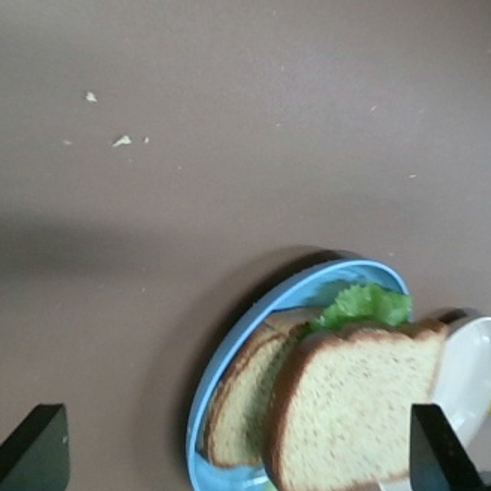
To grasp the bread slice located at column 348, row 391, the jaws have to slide right.
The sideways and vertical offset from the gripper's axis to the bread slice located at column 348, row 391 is 55 millimeters to the right and 81 millimeters down.
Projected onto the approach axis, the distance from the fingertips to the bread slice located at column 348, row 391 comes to 203 millimeters.
